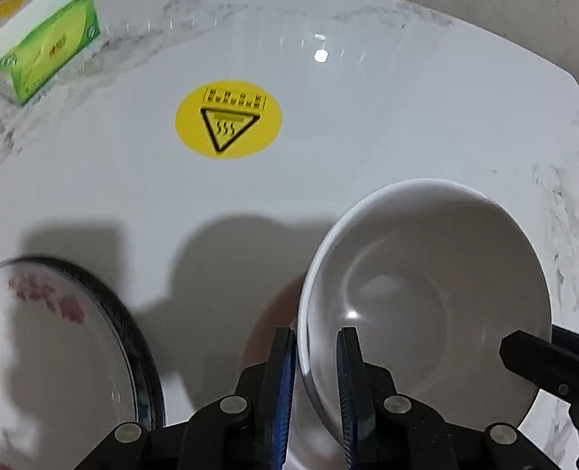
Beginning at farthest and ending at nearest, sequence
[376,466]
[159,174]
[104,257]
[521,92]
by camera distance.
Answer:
[521,92]
[159,174]
[104,257]
[376,466]

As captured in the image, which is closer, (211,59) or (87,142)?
(87,142)

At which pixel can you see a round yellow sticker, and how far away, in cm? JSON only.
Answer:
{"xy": [229, 121], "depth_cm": 30.0}

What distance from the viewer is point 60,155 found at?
0.262m

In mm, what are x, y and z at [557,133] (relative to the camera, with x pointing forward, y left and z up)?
(405, -410, 165)

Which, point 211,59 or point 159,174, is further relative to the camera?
point 211,59

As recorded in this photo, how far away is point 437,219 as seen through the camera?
14.1 centimetres

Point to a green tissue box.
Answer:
[41,46]

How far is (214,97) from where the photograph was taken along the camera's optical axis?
0.309 meters

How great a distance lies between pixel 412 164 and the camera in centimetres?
31.6

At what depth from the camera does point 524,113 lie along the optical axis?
40.0 cm

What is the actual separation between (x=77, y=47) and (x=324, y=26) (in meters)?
0.302

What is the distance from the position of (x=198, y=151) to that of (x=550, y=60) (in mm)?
1665

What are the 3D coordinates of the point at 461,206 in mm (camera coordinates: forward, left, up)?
(135, -72, 13)

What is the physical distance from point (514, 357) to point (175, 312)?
8.21 inches

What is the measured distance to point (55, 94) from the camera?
28.7 centimetres

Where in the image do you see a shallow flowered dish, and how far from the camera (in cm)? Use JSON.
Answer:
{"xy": [38, 368], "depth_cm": 18.8}

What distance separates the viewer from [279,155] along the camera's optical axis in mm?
294

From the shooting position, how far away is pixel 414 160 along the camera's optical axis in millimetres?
318

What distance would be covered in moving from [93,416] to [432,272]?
0.757 ft
